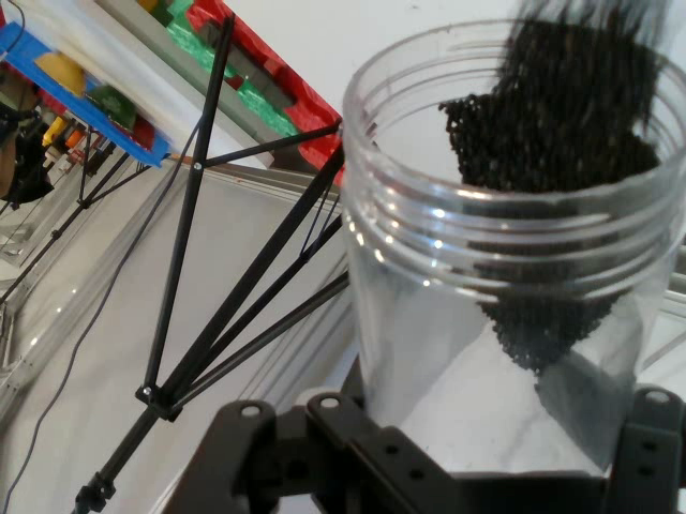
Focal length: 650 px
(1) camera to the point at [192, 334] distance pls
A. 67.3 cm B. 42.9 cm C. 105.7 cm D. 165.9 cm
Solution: D
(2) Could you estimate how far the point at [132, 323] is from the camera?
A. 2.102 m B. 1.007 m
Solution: A
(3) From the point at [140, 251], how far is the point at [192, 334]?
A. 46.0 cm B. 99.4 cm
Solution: B
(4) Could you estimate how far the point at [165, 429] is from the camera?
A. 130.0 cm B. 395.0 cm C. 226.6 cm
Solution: A
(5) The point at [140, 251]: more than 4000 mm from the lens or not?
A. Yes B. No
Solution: B
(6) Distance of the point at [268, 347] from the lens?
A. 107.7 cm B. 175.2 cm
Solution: A
